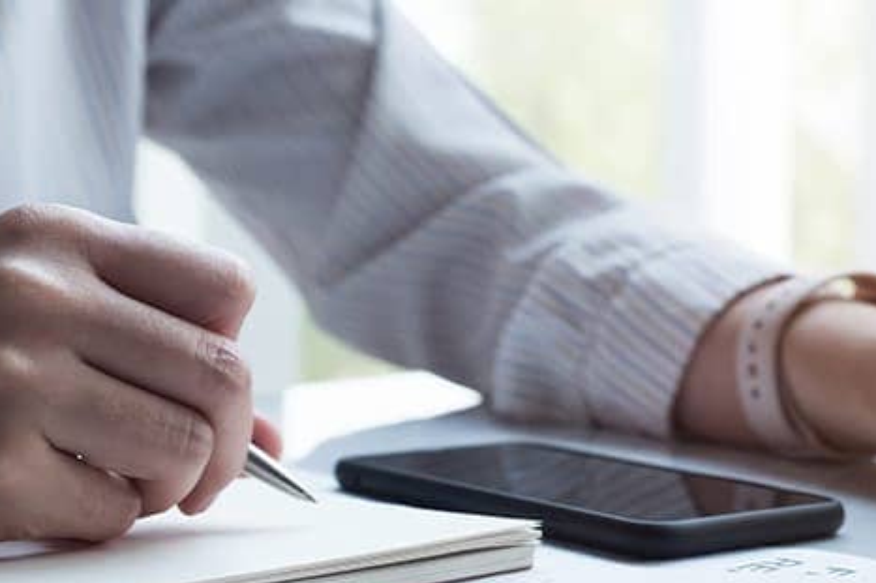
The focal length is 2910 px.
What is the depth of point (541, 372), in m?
0.93
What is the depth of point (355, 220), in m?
1.01
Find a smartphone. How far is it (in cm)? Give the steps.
Position in the image: (597, 499)
Edge pixels: (334, 465), (837, 525)
Span in the image = √((837 - 334)² + (525 - 465)²) = 507 px
Actual span ≈ 12.7 cm
Distance = focal length × actual span / span in the image = 2910 × 12.7 / 507 = 72.9 cm
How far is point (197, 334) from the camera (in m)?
0.65
